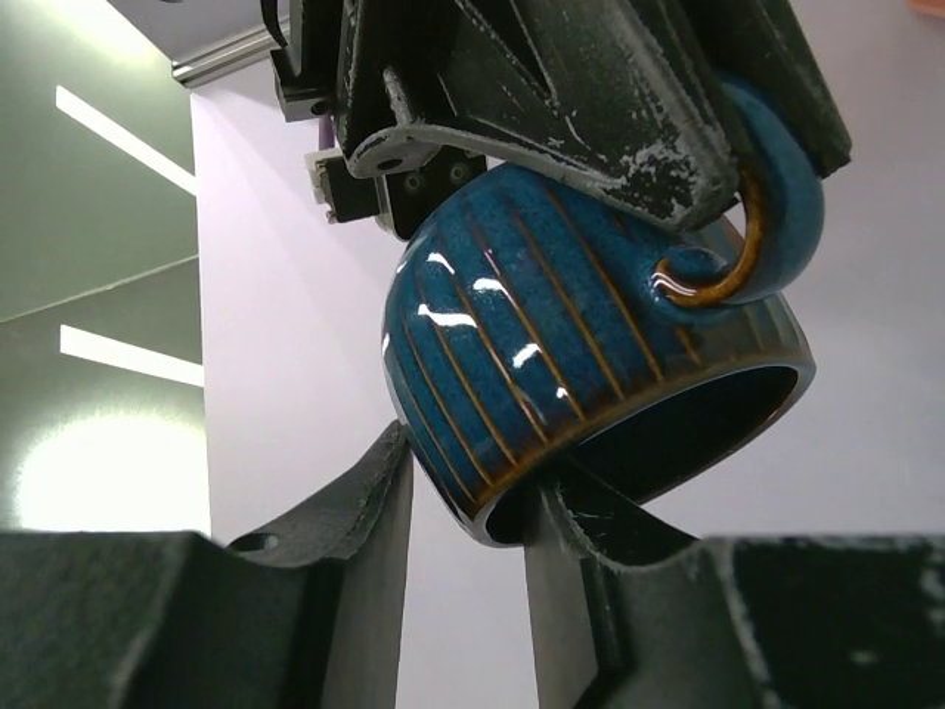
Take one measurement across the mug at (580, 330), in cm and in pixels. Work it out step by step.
True size ≈ 8.4 cm
Endpoints: (392, 401), (817, 242)
Size in pixels = √((817 − 392)² + (401 − 242)²) = 454 px
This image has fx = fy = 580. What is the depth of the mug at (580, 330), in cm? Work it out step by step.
Depth = focal length × true size ÷ size in pixels = 580 × 8.4 ÷ 454 = 10.7 cm
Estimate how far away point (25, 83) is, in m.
1.88
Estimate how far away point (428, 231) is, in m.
0.12
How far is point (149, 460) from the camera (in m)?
1.46
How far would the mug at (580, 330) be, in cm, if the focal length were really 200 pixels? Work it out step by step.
Depth = focal length × true size ÷ size in pixels = 200 × 8.4 ÷ 454 = 3.7 cm
